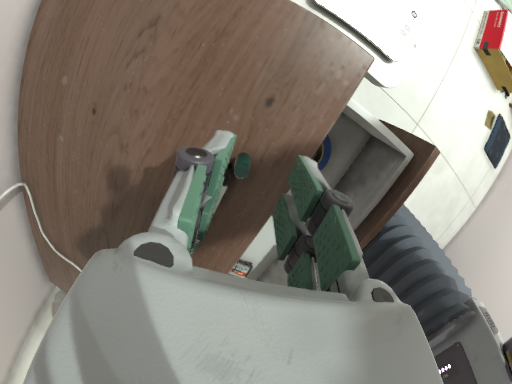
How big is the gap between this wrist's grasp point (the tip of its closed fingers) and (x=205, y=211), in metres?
0.036

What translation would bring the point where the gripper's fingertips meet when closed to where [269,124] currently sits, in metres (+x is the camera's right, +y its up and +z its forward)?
(0.014, 0.067, 0.078)

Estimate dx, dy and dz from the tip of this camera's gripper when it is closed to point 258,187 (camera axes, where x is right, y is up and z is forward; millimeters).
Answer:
(3, 4, 113)

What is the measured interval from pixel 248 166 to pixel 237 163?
1.1cm

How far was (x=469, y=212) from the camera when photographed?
4.715 ft

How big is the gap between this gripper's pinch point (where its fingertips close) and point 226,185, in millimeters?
107

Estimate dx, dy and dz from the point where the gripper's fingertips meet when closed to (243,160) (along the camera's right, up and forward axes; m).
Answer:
(-0.012, 0.029, 0.073)

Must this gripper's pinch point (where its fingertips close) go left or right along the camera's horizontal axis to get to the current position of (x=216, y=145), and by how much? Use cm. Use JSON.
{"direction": "left", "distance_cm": 1.9}

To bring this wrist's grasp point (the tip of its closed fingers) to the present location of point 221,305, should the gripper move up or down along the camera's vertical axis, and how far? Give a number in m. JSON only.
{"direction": "down", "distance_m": 0.019}

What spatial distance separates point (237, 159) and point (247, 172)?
21 mm

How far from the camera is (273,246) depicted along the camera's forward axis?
0.530m

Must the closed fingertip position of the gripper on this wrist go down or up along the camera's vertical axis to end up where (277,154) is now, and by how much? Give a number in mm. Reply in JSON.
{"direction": "up", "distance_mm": 39}

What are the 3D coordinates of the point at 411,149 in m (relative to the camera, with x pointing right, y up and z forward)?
(0.255, 0.070, 0.283)

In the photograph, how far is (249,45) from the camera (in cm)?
16.8

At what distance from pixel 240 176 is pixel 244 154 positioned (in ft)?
0.100

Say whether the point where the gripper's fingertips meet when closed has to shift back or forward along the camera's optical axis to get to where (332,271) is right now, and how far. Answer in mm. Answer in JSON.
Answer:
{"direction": "back", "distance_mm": 62}

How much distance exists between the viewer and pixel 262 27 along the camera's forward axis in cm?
15.9

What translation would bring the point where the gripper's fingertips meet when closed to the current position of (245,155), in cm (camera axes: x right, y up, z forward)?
(-1.0, 3.6, 8.6)

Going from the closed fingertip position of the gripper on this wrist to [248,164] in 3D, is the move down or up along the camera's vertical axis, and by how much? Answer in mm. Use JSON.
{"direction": "up", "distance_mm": 25}

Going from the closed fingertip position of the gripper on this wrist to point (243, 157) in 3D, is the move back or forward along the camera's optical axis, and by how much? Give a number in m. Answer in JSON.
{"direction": "forward", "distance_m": 0.080}
